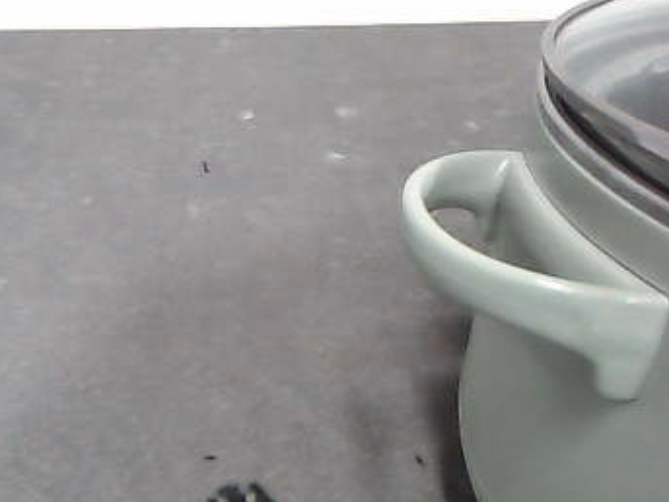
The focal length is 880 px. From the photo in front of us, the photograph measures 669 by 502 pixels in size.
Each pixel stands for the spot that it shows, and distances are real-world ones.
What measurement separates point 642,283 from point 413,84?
471 millimetres

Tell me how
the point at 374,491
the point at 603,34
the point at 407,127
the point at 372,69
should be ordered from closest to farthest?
the point at 603,34 < the point at 374,491 < the point at 407,127 < the point at 372,69

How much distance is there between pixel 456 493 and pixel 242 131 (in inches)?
12.58

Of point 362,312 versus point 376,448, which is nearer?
point 376,448

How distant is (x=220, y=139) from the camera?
54.5 centimetres

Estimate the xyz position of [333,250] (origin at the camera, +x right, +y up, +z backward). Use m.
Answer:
(-0.001, 0.000, -0.432)

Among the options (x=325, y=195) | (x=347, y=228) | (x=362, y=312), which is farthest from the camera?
(x=325, y=195)

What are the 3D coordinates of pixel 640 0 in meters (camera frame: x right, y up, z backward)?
(0.089, 0.073, -0.280)

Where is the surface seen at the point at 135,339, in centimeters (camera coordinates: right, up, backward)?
(-8.2, -3.6, -35.8)

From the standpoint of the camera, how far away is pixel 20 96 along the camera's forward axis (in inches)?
23.44

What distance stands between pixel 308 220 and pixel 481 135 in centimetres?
15.5

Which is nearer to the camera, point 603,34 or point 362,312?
point 603,34

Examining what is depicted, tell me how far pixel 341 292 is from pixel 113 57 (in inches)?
14.19

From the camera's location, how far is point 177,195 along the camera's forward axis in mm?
476

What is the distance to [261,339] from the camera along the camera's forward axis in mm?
363

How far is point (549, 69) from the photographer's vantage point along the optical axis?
0.238m

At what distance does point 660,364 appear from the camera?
177 millimetres

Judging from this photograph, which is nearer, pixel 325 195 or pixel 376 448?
pixel 376 448

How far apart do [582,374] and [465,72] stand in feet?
1.603

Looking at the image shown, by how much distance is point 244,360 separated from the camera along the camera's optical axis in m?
0.349

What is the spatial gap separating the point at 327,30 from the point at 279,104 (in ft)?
0.549

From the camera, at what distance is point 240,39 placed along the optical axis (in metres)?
0.715

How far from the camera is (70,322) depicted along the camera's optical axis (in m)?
0.367
